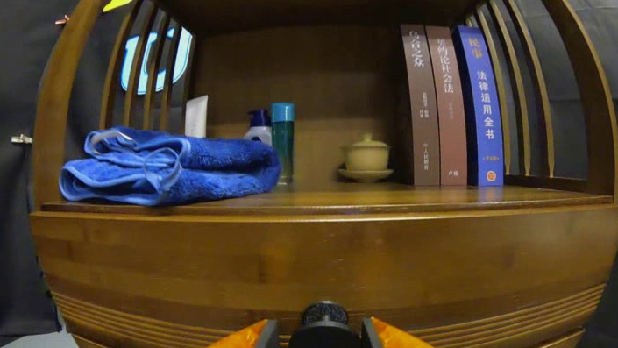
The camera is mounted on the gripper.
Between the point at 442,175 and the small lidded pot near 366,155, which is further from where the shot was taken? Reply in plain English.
In this photo, of the small lidded pot near 366,155 and the point at 442,175, the more distant one is the small lidded pot near 366,155.
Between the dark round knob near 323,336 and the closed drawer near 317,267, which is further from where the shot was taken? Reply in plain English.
In this photo, of the closed drawer near 317,267 and the dark round knob near 323,336, the more distant one is the closed drawer.
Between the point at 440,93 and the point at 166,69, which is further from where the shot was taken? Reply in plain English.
In this photo, of the point at 166,69 and the point at 440,93, the more distant one is the point at 166,69.
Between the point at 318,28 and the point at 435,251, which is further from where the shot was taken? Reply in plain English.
In this photo, of the point at 435,251 and the point at 318,28, the more distant one is the point at 318,28.
